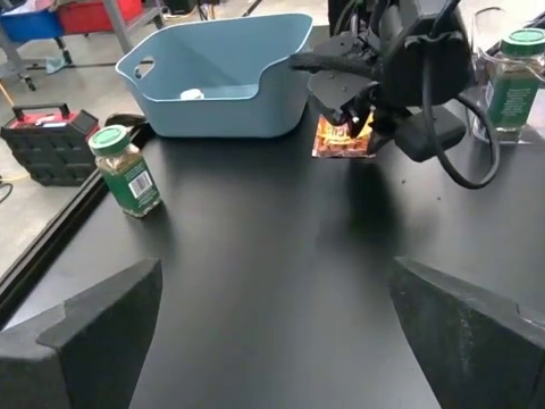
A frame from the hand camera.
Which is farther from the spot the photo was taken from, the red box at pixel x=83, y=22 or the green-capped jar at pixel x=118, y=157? red box
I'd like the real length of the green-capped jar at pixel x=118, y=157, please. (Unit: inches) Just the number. 4
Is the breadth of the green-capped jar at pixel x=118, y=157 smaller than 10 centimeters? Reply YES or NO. YES
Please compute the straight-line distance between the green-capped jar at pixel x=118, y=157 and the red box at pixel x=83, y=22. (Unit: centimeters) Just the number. 313
